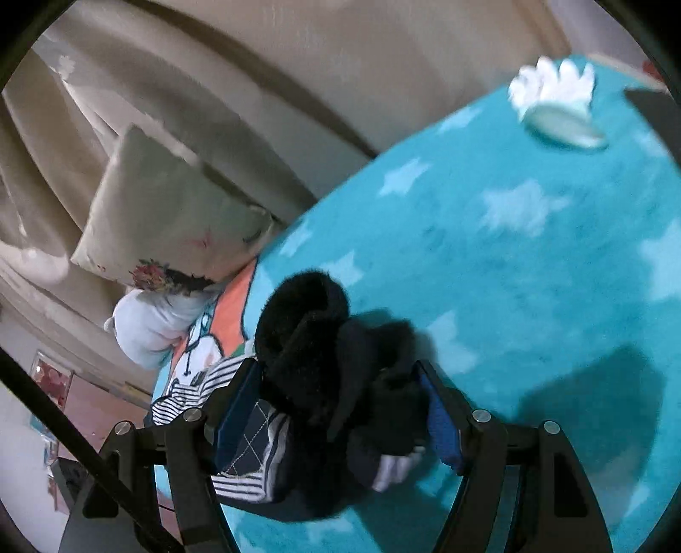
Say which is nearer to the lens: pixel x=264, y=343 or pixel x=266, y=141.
pixel x=264, y=343
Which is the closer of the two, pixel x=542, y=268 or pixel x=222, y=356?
pixel x=542, y=268
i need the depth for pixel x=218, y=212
31.3 centimeters
